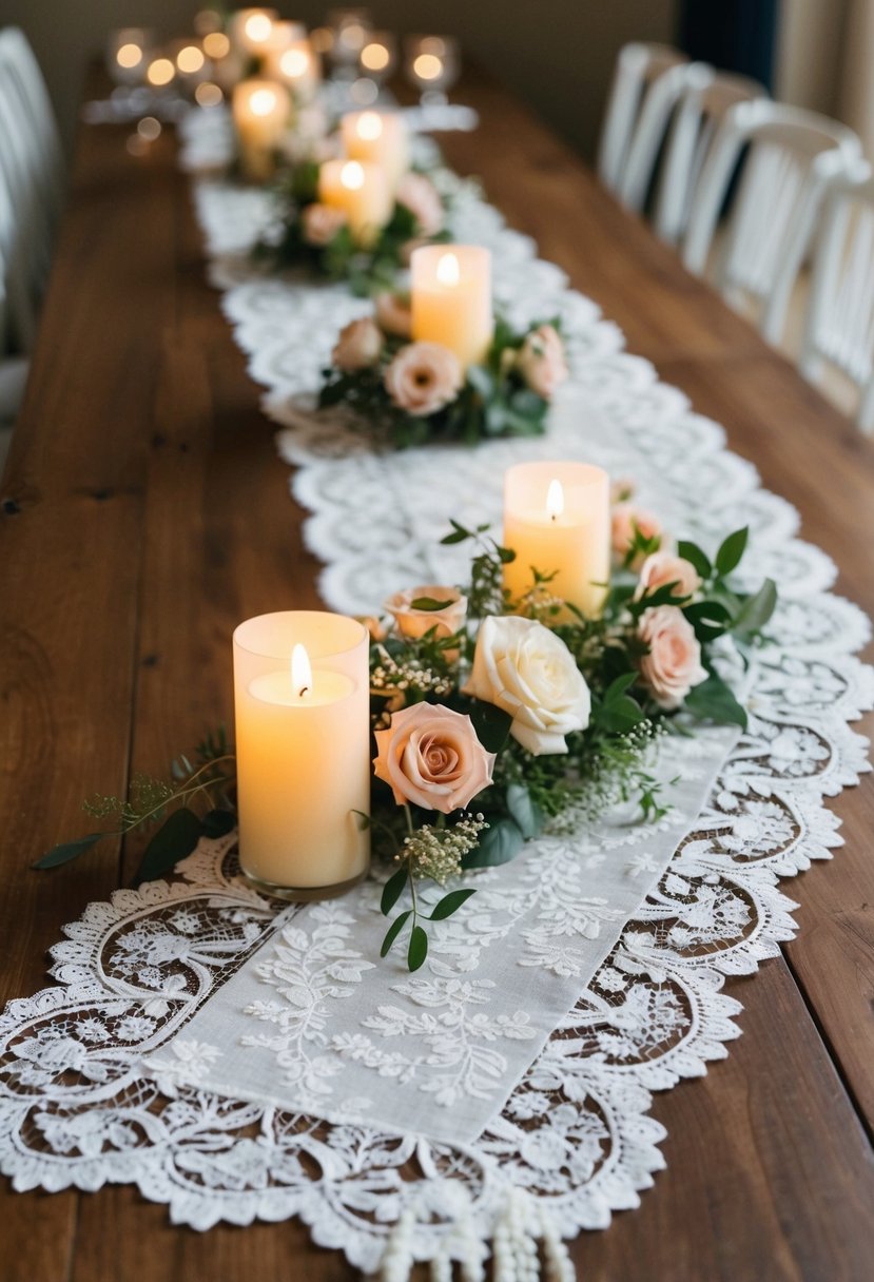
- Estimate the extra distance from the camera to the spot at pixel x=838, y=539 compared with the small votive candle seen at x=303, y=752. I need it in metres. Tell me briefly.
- Approximately 0.49 m.
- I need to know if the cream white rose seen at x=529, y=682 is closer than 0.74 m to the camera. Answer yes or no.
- no
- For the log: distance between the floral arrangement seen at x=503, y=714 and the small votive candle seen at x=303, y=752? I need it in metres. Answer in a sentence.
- I get 0.13 m.
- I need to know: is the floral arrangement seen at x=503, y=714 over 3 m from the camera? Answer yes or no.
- no
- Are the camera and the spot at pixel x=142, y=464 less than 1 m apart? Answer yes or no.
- no
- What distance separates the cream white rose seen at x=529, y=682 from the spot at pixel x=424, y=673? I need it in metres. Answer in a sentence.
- I'd say 0.07 m.
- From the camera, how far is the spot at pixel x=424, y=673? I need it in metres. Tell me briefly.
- Looks like 1.27 m.
